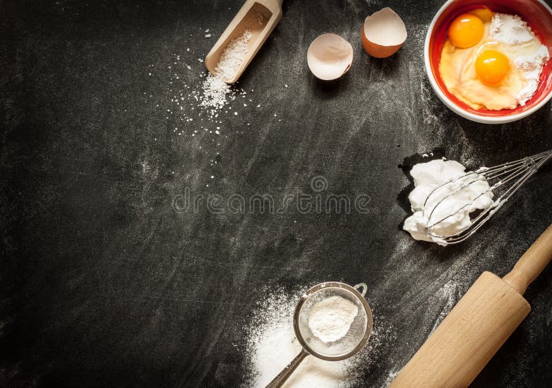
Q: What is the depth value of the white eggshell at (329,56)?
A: 548 millimetres
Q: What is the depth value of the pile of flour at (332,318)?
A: 533 millimetres
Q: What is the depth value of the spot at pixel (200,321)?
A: 550 millimetres
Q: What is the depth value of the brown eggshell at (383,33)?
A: 540 millimetres
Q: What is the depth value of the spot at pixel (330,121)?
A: 554 millimetres
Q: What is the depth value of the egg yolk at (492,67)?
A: 512 millimetres
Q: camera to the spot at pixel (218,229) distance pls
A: 554 millimetres
